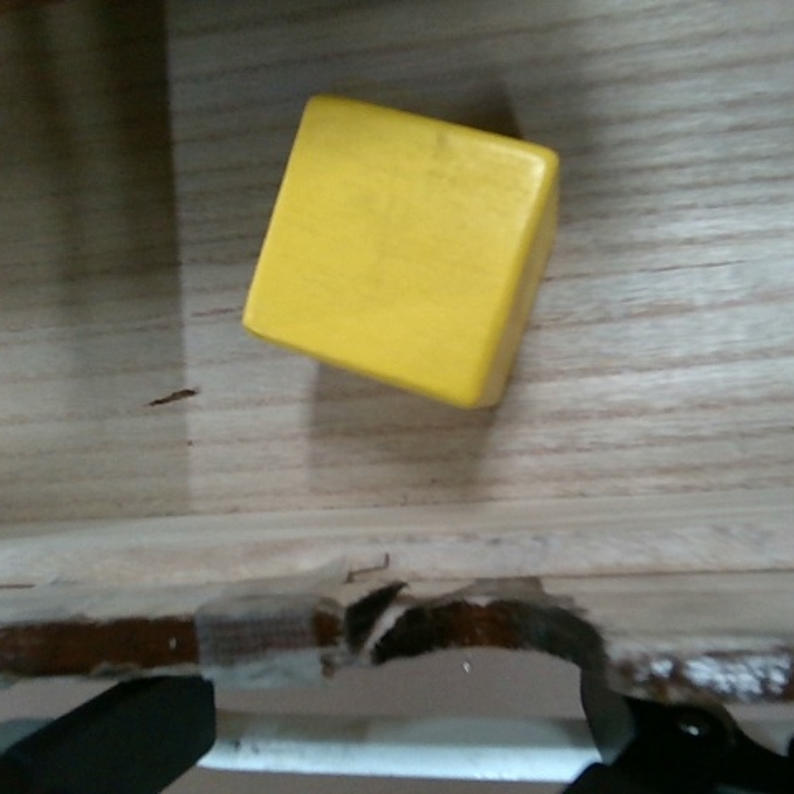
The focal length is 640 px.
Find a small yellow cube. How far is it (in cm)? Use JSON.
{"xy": [402, 250], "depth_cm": 14.2}
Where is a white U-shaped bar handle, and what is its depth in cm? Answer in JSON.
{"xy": [394, 750], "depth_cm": 15.4}
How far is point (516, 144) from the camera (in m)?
0.139
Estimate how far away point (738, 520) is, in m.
0.114
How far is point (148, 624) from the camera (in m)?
0.098
